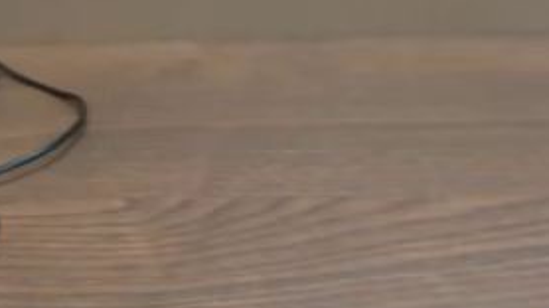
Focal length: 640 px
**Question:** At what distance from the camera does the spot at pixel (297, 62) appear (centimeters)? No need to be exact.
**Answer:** About 57 cm

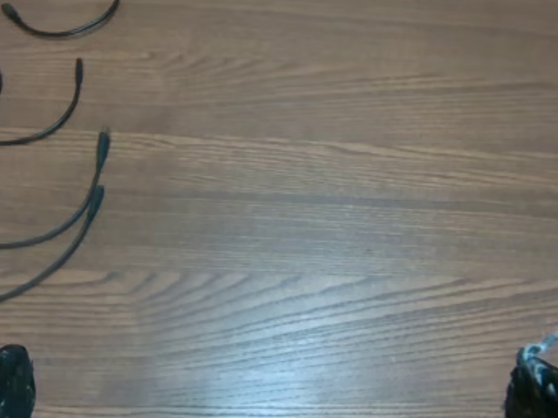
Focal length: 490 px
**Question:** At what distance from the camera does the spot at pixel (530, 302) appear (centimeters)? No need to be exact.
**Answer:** About 51 cm

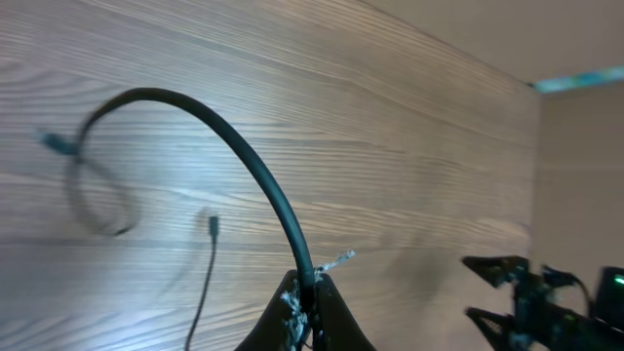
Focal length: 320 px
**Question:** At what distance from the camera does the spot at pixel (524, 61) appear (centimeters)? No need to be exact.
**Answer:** About 75 cm

